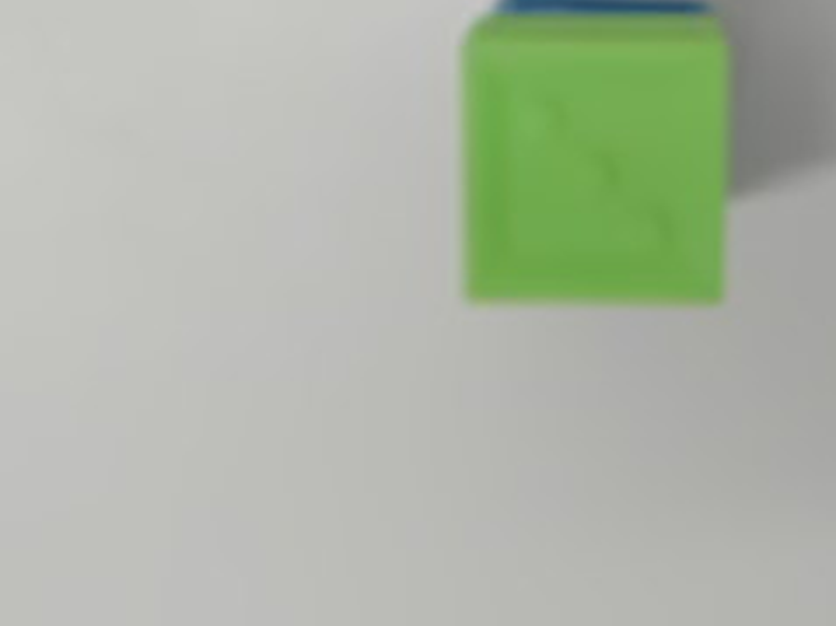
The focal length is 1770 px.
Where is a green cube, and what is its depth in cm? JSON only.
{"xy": [592, 110], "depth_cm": 35.4}
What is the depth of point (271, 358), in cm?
48.1
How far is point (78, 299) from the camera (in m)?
0.476
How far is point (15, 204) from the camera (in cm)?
46.9
